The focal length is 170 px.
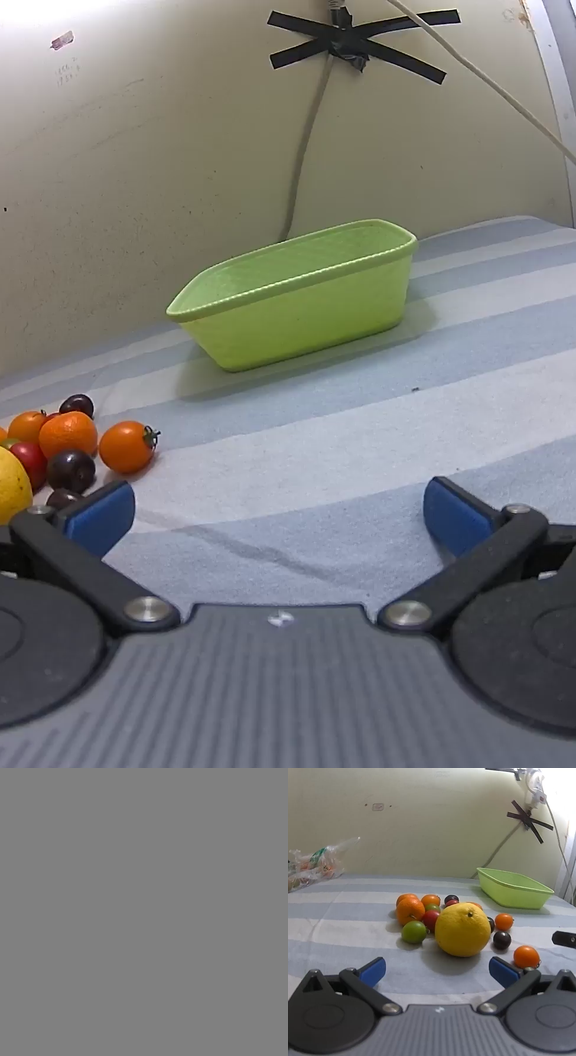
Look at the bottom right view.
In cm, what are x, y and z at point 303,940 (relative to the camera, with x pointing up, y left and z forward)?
(-3.7, 18.5, 18.0)

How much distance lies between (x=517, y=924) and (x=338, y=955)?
0.934ft

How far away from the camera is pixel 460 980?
0.518 feet

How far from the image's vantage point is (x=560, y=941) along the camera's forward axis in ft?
0.53

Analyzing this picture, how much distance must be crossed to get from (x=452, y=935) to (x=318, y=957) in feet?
0.53

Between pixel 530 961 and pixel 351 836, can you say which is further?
pixel 351 836

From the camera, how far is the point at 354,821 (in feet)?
1.35

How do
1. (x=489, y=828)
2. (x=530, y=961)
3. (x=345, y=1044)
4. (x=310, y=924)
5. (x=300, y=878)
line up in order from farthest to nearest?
(x=489, y=828)
(x=300, y=878)
(x=310, y=924)
(x=530, y=961)
(x=345, y=1044)

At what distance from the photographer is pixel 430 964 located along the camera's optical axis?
175mm

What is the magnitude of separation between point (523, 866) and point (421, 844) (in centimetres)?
38.8

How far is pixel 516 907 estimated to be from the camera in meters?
0.33

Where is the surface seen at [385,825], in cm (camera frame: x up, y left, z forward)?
(26.3, 14.3, 43.6)

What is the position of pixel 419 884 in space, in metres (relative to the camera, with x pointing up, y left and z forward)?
(0.069, 0.032, 0.415)

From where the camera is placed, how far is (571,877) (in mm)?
528

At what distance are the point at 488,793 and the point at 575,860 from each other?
18.93 inches

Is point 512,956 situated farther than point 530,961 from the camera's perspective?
Yes

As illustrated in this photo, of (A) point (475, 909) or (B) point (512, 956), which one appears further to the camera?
(B) point (512, 956)

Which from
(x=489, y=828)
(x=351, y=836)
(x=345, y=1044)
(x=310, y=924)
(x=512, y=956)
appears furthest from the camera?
(x=489, y=828)

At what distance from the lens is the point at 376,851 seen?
0.47 m

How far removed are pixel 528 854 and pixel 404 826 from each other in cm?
45.5

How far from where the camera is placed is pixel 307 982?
0.07 meters

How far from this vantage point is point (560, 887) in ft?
1.87

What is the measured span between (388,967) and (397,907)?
0.09m
